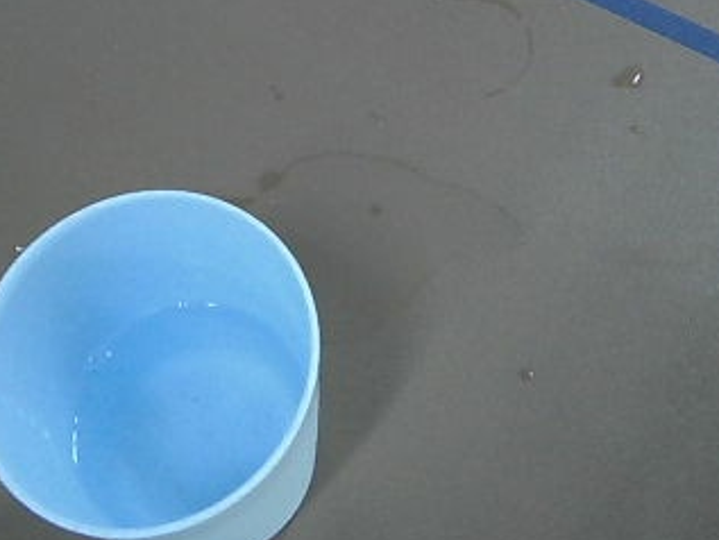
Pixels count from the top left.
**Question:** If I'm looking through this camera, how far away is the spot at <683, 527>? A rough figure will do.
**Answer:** Approximately 0.28 metres.

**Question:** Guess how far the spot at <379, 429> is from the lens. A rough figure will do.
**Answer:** The spot at <379, 429> sits about 0.30 metres away.

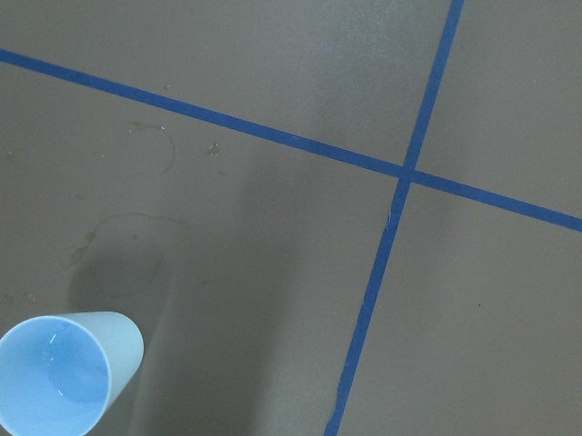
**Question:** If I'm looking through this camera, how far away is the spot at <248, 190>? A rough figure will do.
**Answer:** Approximately 0.34 metres.

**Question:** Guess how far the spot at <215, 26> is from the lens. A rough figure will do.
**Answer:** The spot at <215, 26> sits about 0.34 metres away.

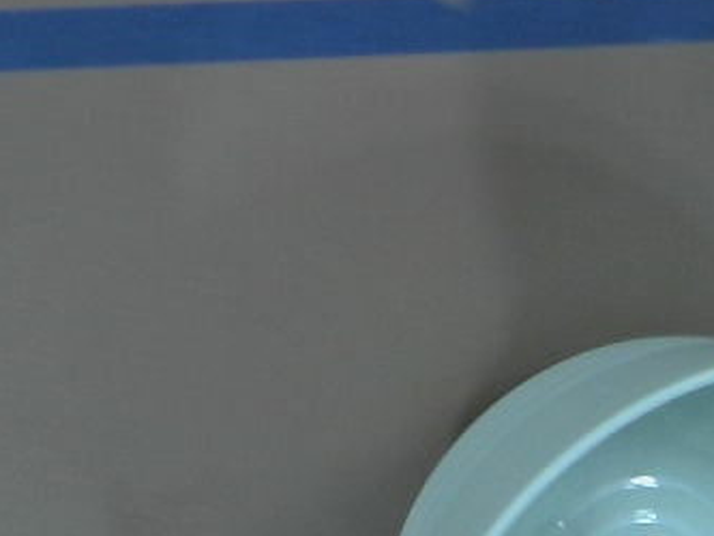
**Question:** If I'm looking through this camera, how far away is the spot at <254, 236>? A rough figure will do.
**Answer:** Approximately 0.17 metres.

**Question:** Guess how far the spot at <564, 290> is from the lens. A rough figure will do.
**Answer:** The spot at <564, 290> sits about 0.18 metres away.

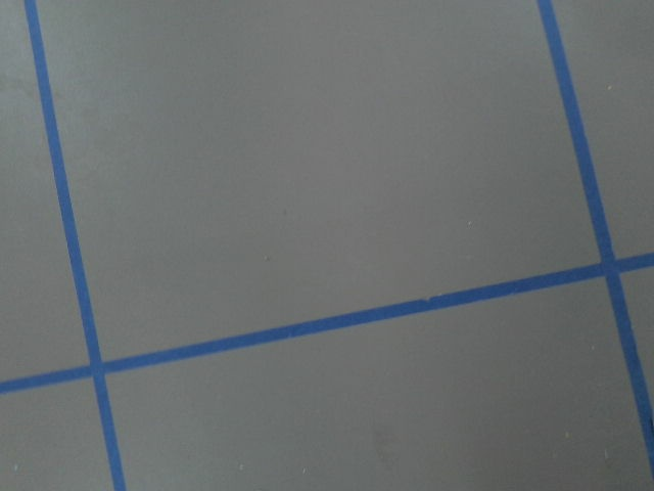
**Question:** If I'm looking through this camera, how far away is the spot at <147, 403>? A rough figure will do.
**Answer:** Approximately 0.38 metres.

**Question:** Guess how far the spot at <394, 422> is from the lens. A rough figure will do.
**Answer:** The spot at <394, 422> sits about 0.36 metres away.

